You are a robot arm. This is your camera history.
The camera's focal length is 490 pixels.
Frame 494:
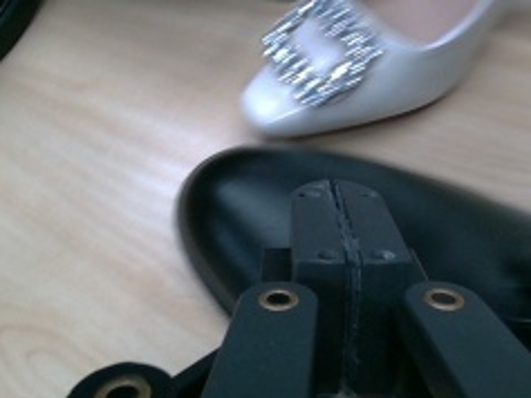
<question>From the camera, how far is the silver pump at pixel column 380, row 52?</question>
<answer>7.9 in</answer>
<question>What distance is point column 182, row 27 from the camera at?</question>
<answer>11.7 in</answer>
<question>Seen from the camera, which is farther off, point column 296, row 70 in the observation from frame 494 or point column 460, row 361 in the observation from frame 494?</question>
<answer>point column 296, row 70 in the observation from frame 494</answer>
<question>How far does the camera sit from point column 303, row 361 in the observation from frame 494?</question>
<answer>2.4 in</answer>
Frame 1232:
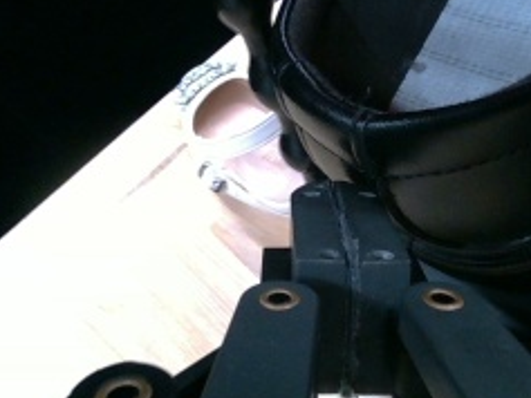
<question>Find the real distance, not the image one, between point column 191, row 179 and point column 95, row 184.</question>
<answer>3.8 in</answer>
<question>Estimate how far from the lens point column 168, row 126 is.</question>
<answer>17.2 in</answer>
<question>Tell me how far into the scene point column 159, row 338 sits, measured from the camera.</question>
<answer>12.2 in</answer>
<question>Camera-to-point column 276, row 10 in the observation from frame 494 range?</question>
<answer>11.3 in</answer>
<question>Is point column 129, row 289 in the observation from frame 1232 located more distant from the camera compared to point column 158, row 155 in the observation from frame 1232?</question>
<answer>no</answer>
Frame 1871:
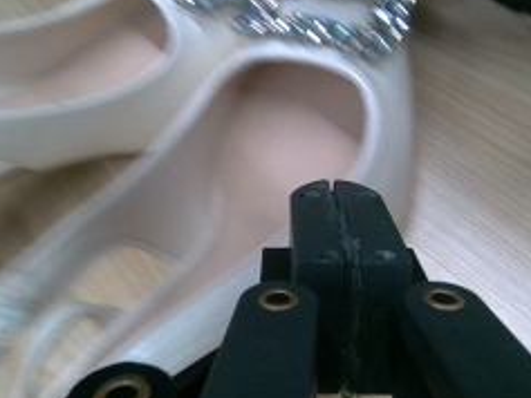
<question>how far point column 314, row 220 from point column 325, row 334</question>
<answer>0.8 in</answer>
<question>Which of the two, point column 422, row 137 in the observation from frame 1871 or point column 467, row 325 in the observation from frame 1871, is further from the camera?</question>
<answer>point column 422, row 137 in the observation from frame 1871</answer>
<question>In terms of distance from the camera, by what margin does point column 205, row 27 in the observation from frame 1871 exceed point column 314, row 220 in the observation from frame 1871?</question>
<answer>3.5 in</answer>
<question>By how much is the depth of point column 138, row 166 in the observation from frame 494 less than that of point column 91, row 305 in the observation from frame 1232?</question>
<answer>3.5 in</answer>
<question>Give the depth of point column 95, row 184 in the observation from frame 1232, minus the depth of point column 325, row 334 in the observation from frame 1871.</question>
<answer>13.6 in</answer>
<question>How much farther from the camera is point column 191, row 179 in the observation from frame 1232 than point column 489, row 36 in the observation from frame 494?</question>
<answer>5.6 in</answer>
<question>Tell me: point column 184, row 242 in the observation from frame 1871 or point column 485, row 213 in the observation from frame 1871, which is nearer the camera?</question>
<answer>point column 485, row 213 in the observation from frame 1871</answer>
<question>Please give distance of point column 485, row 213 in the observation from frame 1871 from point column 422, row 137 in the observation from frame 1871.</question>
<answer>1.4 in</answer>
